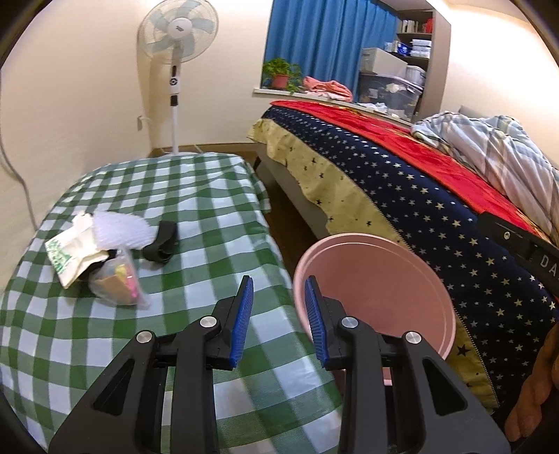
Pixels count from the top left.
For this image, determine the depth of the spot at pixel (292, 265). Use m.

0.748 meters.

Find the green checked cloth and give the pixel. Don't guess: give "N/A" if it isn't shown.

(196, 210)

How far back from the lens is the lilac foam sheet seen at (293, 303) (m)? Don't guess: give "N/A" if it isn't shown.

N/A

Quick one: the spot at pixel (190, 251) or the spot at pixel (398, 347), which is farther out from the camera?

The spot at pixel (190, 251).

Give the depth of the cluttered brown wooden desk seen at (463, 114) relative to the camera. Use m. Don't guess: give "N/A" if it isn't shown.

N/A

